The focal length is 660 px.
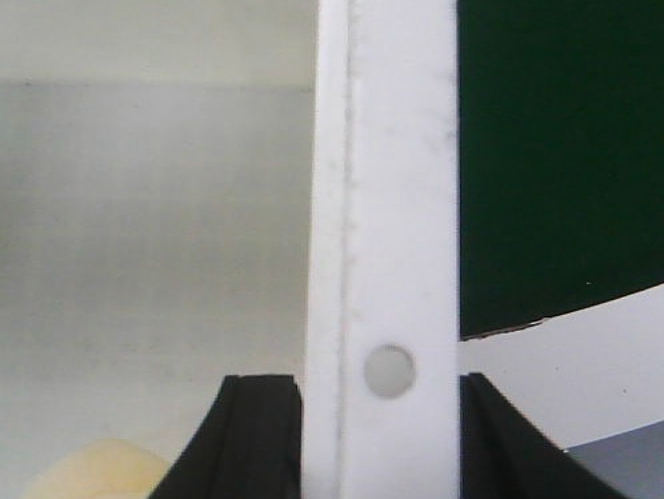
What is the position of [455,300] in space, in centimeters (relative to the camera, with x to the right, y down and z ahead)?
(1.7, 0.7, 8.8)

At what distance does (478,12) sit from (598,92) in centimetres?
10.2

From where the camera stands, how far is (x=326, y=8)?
0.102 m

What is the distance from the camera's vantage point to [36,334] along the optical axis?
31.9 centimetres

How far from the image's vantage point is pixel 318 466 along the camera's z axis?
0.280 feet

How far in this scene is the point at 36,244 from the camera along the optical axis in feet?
1.083

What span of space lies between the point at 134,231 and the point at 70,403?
0.279ft

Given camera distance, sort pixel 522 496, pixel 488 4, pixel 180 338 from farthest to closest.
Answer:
1. pixel 488 4
2. pixel 180 338
3. pixel 522 496

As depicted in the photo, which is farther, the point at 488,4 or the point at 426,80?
the point at 488,4

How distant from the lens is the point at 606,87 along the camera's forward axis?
1.482 feet

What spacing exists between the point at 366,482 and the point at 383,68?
0.193 feet

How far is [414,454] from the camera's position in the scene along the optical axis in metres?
0.082

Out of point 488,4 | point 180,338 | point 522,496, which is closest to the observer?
point 522,496

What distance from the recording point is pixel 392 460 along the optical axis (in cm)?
8.2

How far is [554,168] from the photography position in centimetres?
43.5

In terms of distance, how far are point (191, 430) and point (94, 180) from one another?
0.133 meters

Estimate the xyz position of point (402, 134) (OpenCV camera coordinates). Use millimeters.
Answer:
(10, -17, 97)

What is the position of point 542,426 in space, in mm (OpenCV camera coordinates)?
(111, 93, 347)

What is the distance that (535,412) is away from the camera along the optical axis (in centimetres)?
35.2

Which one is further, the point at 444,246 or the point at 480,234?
the point at 480,234

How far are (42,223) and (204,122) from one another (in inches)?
3.71

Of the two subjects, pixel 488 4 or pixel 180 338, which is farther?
pixel 488 4
